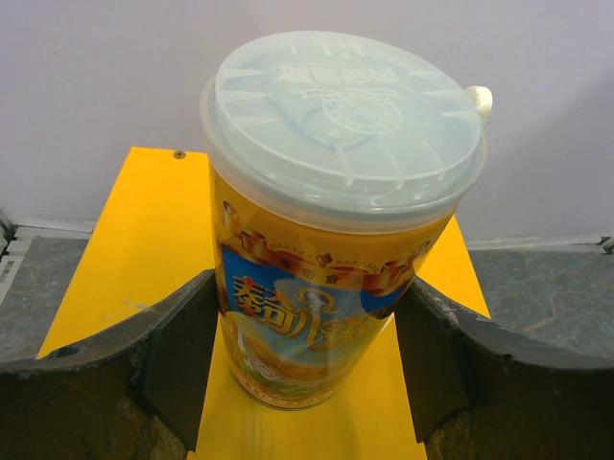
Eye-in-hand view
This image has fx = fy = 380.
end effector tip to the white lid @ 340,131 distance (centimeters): 8.4
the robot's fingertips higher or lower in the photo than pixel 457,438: higher
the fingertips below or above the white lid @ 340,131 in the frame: below
